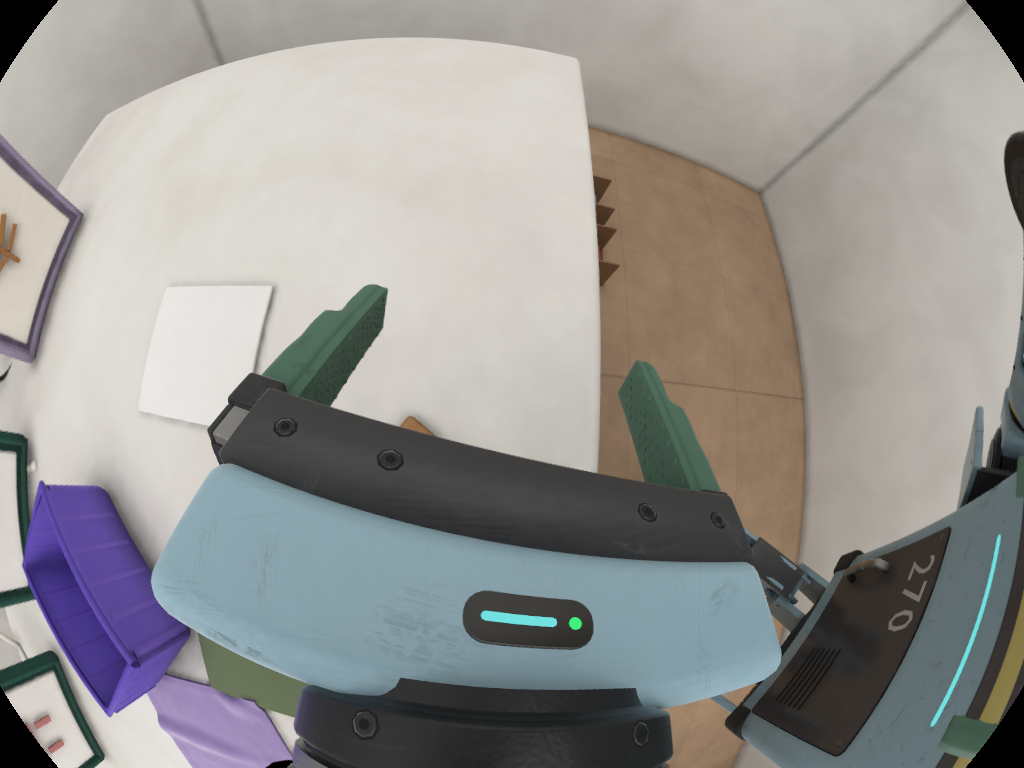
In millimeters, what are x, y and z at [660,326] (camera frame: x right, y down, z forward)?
(534, -207, 1203)

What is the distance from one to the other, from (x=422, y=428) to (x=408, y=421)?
0.041ft

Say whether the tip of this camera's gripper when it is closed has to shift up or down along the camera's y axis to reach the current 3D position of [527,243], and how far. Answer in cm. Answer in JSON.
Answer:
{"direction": "up", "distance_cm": 12.0}

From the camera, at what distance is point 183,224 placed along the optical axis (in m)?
0.273

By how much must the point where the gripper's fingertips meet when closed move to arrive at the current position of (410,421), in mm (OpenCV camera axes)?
(-80, 48, 125)

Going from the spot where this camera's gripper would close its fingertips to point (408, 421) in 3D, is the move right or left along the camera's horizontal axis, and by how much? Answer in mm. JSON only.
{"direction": "left", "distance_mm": 82}

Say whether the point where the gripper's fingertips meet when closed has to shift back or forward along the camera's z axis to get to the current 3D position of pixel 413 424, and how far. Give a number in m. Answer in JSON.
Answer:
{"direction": "forward", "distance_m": 0.125}

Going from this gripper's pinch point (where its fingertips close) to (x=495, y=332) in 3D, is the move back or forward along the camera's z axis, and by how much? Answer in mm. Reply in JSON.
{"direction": "forward", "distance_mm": 158}

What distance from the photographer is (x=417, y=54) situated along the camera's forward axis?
14.88 inches

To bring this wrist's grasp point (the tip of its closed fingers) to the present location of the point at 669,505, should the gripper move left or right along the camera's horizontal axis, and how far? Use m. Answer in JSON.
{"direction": "right", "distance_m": 0.034}

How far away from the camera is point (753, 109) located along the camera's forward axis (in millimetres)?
1021

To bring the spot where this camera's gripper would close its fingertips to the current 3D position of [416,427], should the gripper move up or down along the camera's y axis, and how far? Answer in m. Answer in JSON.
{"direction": "down", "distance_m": 0.052}

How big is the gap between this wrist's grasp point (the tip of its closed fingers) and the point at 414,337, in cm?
16.9

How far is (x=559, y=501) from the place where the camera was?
62mm

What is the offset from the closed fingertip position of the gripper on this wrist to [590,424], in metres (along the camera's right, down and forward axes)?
(0.069, 0.054, 0.157)

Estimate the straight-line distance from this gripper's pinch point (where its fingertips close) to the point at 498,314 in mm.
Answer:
168

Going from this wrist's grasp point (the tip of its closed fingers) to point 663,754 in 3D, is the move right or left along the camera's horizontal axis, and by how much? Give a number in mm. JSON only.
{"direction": "right", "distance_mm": 20}

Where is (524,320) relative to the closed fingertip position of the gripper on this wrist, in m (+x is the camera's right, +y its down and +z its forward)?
(0.012, -0.039, 0.165)
